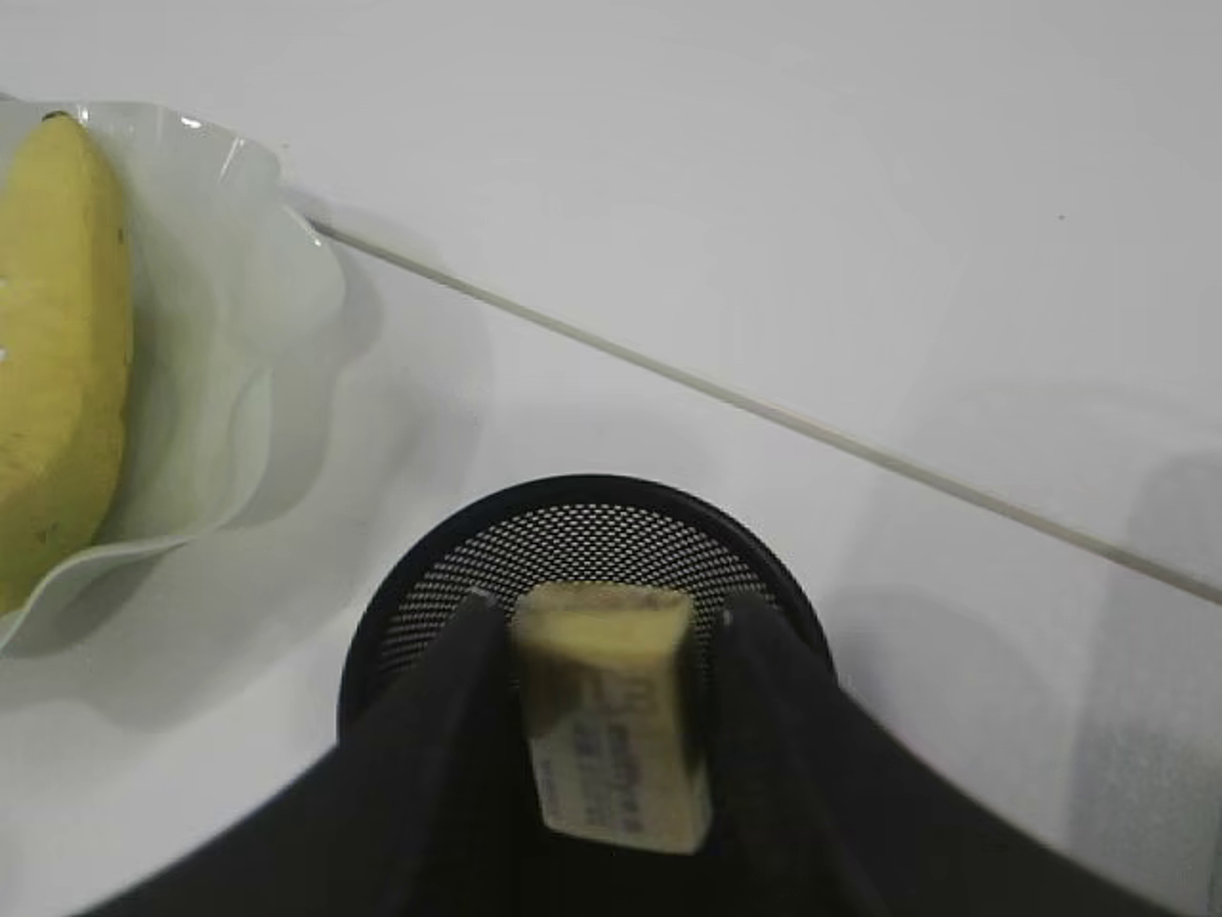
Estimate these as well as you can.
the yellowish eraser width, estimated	0.020 m
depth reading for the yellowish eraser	0.107 m
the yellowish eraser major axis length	0.031 m
